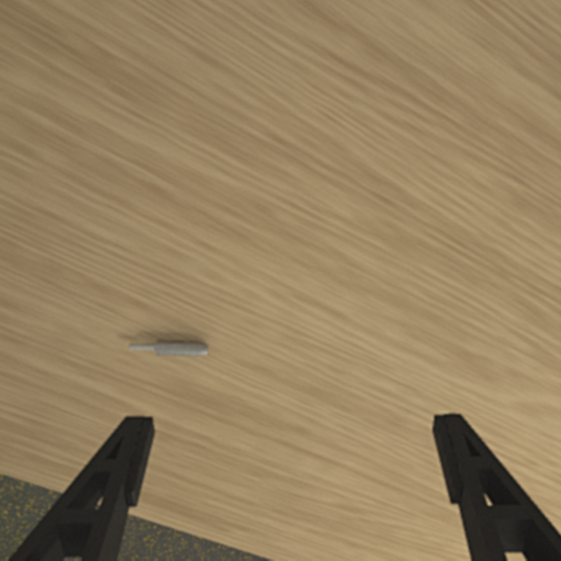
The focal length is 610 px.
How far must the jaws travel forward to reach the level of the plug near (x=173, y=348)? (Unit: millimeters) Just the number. 204
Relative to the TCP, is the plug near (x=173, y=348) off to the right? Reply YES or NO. NO
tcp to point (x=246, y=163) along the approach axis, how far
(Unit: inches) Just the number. 8.2
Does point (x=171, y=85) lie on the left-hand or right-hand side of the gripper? left
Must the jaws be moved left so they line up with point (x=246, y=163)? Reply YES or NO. YES
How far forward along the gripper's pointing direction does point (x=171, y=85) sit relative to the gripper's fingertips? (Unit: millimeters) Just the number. 205
